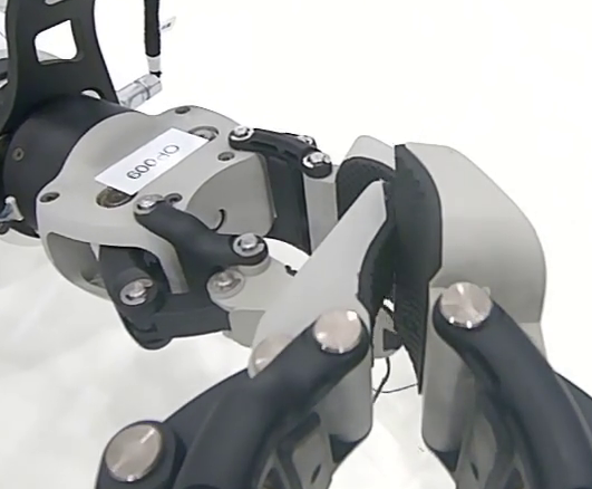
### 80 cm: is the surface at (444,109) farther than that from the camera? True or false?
False.

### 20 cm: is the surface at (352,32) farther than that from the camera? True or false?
True.

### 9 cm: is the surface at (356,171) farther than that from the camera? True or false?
True.

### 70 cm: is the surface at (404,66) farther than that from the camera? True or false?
False.

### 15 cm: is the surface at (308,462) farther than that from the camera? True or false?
False.

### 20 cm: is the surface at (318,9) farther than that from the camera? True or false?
True.

